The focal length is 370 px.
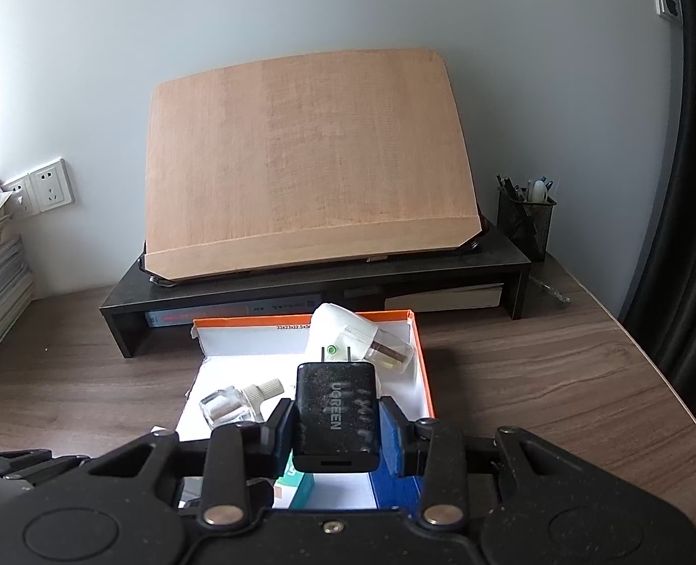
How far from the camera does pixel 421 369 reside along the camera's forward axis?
294 mm

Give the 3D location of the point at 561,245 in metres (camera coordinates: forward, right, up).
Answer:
(0.625, 0.401, 0.076)

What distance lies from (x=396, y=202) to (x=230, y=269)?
195mm

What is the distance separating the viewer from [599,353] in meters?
0.349

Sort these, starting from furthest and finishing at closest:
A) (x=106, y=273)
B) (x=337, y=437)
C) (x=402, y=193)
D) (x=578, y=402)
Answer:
1. (x=106, y=273)
2. (x=402, y=193)
3. (x=578, y=402)
4. (x=337, y=437)

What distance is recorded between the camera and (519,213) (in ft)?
1.653

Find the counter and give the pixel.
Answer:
[533,381]

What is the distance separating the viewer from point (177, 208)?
0.403m

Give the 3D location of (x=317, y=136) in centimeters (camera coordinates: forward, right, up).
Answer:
(41.2, -3.4, 17.0)

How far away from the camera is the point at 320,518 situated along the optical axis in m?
0.054

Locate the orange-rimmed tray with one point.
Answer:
[425, 366]

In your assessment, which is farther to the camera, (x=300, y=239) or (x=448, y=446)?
(x=300, y=239)

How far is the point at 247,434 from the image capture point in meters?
0.095

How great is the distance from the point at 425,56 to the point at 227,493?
1.683 ft

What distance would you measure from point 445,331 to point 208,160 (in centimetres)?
33.7

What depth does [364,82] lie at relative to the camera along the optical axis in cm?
41.8

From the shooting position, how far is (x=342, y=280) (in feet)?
1.224

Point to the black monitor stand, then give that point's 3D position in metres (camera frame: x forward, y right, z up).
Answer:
(331, 281), at (0.372, -0.016, 0.001)

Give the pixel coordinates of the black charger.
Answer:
(335,414)

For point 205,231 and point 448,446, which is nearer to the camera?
point 448,446

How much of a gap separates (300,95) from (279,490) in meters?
0.415
